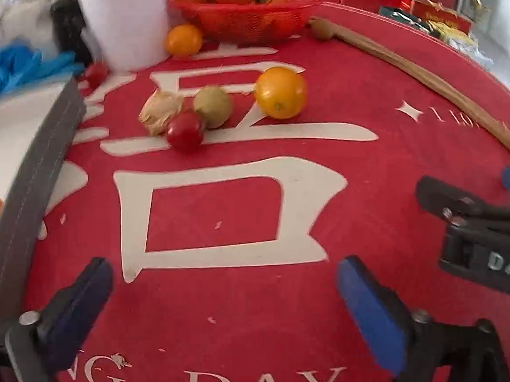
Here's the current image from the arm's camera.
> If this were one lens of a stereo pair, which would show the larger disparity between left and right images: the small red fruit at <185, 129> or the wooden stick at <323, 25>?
The small red fruit.
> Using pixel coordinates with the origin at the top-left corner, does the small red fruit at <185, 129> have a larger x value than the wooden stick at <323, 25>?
No.
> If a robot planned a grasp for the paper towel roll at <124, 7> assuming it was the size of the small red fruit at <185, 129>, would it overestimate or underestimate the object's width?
Underestimate.
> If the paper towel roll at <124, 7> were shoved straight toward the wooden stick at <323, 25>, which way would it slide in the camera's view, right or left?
Right.
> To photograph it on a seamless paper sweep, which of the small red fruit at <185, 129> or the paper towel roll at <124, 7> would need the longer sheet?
The paper towel roll.
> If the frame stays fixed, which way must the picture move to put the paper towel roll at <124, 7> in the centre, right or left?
Right.
